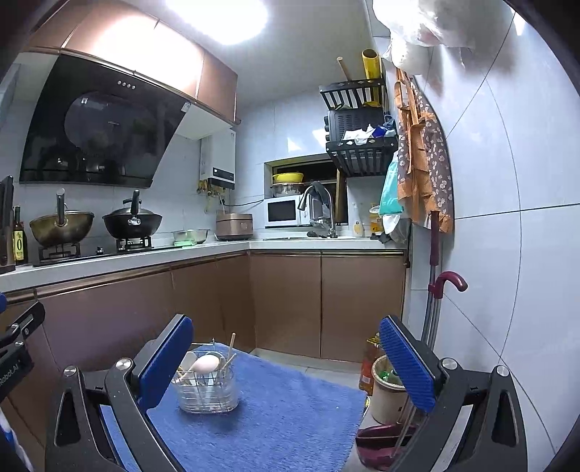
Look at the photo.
[request] Estimate the camera's range to the utensil caddy at 204,389.
A) 0.19 m B) 0.10 m C) 0.37 m
[reply] C
[request] Say how far the utensil caddy at 204,389 is from point 348,234.
A) 0.32 m B) 0.88 m C) 1.46 m D) 0.53 m
[reply] C
[request] From the camera, how far is point 372,222?
A) 1.49 m B) 0.83 m
[reply] A
[request] For this image, determine the depth of point 172,236.
A) 1.37 m B) 2.61 m
[reply] A
